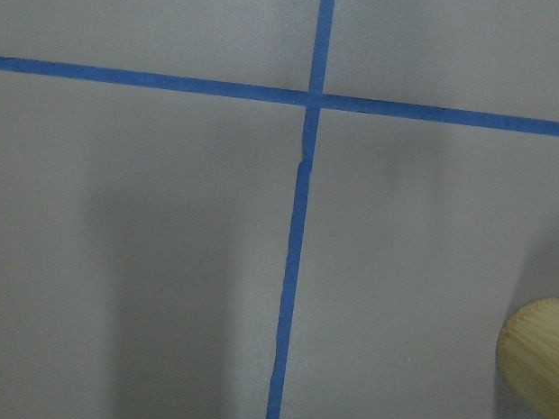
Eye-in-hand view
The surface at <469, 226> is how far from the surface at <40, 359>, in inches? 13.1 in
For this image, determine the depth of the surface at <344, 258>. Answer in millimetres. 305 mm
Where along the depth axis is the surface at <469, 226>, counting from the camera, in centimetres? 30.1 cm
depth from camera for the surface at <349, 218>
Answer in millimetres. 302 mm
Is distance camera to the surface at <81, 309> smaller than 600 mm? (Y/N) Y
